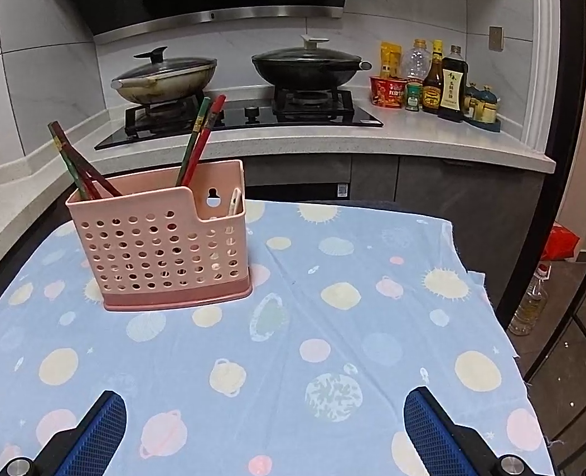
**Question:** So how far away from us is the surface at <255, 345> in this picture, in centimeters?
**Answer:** 32.8 centimeters

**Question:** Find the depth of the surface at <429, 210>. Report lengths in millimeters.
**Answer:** 881 millimeters

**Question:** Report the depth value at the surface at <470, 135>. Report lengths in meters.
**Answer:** 0.891 meters

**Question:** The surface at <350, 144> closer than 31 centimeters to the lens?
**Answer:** Nope

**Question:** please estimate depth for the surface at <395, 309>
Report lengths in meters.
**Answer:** 0.375 meters

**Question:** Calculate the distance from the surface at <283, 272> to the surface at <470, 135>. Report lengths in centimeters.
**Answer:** 79.0 centimeters

